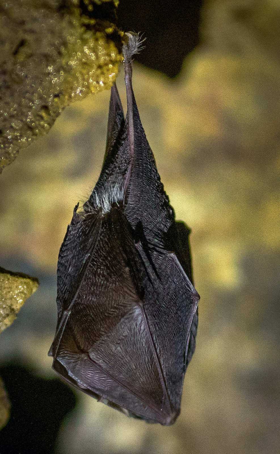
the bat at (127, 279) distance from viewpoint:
0.074 m.
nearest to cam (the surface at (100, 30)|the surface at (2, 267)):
The surface at (100, 30).
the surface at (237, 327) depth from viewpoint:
0.102 m.
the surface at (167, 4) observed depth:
0.087 m.
